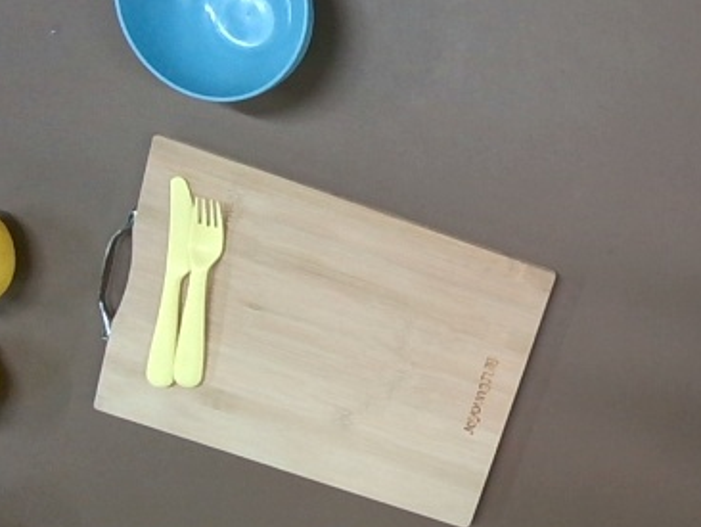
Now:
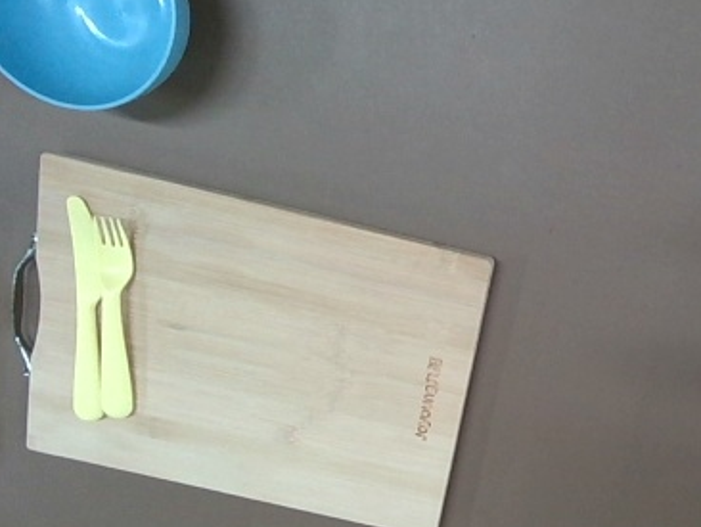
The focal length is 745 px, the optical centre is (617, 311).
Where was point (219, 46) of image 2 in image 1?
[330, 56]
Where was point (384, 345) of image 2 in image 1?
[445, 342]
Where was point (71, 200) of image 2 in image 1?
[175, 180]
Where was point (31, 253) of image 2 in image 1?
[128, 226]
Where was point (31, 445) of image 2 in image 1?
[98, 406]
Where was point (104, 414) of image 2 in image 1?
[173, 382]
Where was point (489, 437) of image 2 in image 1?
[531, 438]
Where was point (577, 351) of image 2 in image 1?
[622, 365]
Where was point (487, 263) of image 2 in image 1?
[550, 276]
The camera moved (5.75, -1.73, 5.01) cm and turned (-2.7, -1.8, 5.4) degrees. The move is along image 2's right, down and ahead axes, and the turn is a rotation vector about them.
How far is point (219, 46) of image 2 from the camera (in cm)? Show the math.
In image 1: (330, 56)
Lens distortion: small
Corrected for the turn = (330, 56) rotated by (2.7, 1.8, -5.4) degrees = (328, 47)
Parallax in x = 328 - 219 = 109 px
Pixels from centre = 328 - 617 = -289 px
Depth = (focal length × move right - pixels from centre × move ahead) / parallax = (745 × 5.75 - (-289) × 5.01) / 109 = (4283.75 - (-1447.89)) / 109 = 5731.64 / 109 = 52.6 cm
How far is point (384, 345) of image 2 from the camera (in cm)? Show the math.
In image 1: (445, 342)
Lens distortion: small
Corrected for the turn = (445, 342) rotated by (2.7, 1.8, -5.4) degrees = (472, 322)
Parallax in x = 472 - 384 = 88 px
Pixels from centre = 472 - 617 = -145 px
Depth = (focal length × move right - pixels from centre × move ahead) / parallax = (745 × 5.75 - (-145) × 5.01) / 88 = (4283.75 - (-726.45)) / 88 = 5010.2 / 88 = 56.9 cm
